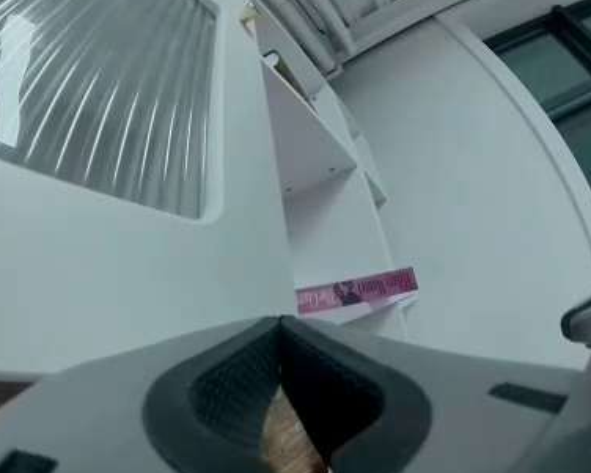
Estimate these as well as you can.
[request] does point (308,129) exceed 0.9 m in distance from the camera
A. No B. Yes
[reply] A
[request] does point (414,66) exceed 0.6 m in distance from the camera
A. Yes B. No
[reply] A
[request] does point (214,18) exceed 0.08 m in distance from the camera
A. No B. Yes
[reply] B
[request] does point (464,305) exceed 2 m in distance from the camera
A. No B. Yes
[reply] A
[request] does point (365,159) exceed 0.4 m in distance from the camera
A. Yes B. No
[reply] A
[request] does point (434,106) exceed 2 m in distance from the camera
A. Yes B. No
[reply] B
[request] What distance is point (423,156) from the camera at?
A. 0.499 m B. 1.011 m C. 0.710 m D. 1.440 m
[reply] B
